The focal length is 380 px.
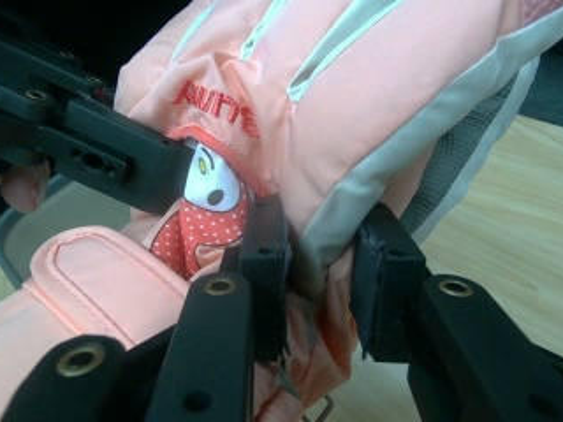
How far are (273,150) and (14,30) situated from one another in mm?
119

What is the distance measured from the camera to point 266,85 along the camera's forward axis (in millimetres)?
92

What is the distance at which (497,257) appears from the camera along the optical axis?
0.30 metres

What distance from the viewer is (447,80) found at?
2.84 inches

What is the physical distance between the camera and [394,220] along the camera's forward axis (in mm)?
89

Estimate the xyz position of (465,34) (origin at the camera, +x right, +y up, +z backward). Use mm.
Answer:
(34, 33, -71)

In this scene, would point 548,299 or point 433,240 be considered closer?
point 548,299

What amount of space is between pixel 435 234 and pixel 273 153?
0.878 feet

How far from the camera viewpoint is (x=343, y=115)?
8.0cm

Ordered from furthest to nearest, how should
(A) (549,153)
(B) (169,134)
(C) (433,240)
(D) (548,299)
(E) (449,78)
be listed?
(A) (549,153), (C) (433,240), (D) (548,299), (B) (169,134), (E) (449,78)

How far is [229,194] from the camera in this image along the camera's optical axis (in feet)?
0.32

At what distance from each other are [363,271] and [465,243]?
0.881ft

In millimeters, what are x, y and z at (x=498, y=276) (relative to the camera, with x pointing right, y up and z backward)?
(165, -50, -291)

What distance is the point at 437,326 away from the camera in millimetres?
62

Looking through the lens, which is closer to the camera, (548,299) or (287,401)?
(287,401)

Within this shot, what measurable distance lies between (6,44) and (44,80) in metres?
0.01

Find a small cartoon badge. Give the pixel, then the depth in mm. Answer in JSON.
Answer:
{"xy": [208, 189], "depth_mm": 96}

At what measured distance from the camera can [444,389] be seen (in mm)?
63
